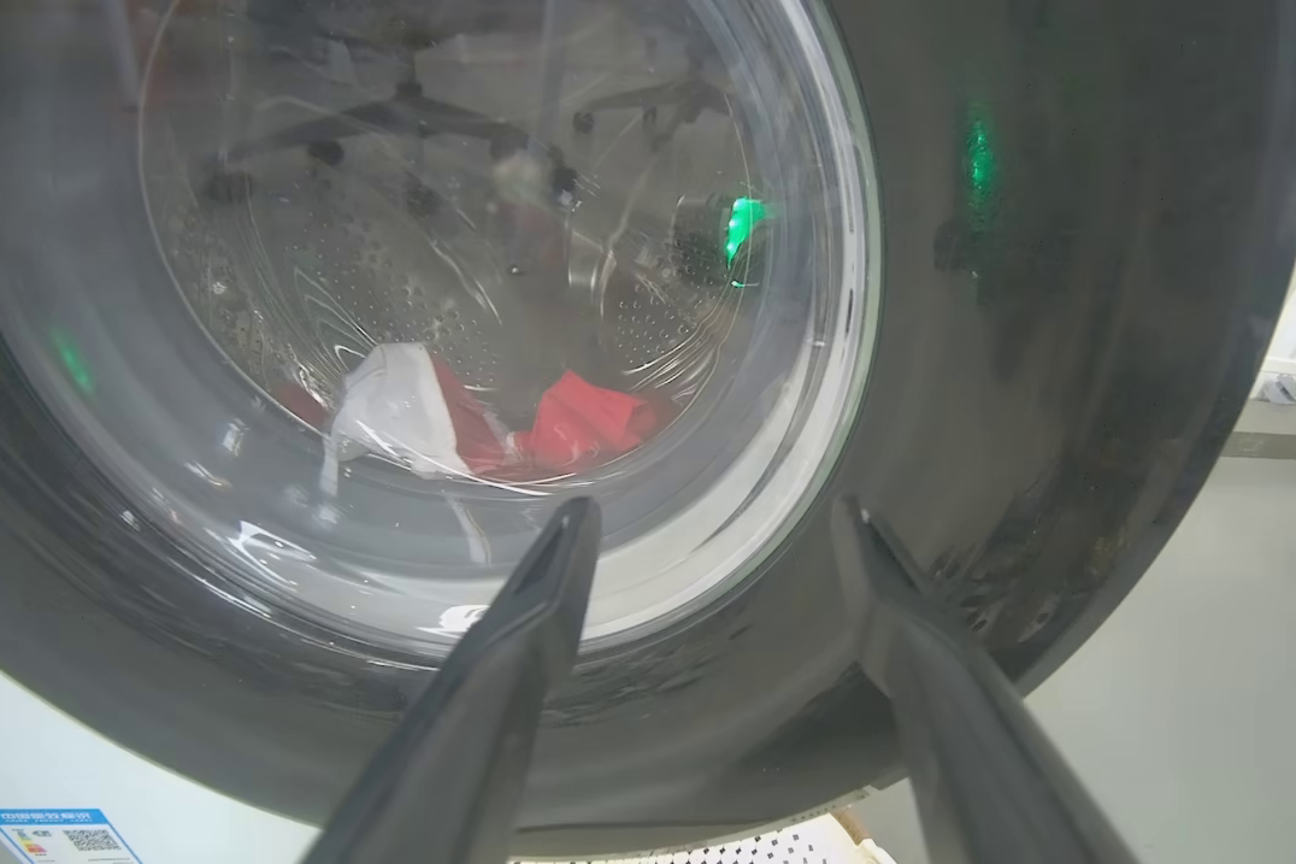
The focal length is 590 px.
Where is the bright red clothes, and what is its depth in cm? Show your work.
Position in the image: (577, 419)
Edges: (573, 469), (602, 388)
Size in pixels = sqrt((602 - 573)^2 + (469 - 388)^2) = 86 px
Real size ≈ 5.2 cm
Distance from the camera = focal length * real size / size in pixels = 590 * 5.2 / 86 = 35.7 cm
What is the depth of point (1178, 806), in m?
0.615
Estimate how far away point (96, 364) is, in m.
0.230
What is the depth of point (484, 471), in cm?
35.1
